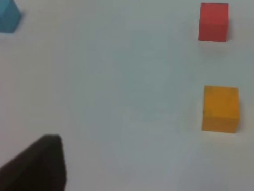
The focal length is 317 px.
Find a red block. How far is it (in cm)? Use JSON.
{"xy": [213, 21], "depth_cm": 43.9}
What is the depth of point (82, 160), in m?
0.355
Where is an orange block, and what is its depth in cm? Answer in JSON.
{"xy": [220, 108], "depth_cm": 35.7}
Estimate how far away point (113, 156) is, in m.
0.358
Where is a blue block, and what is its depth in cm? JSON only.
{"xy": [6, 14], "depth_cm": 47.2}
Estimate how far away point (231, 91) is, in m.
0.369
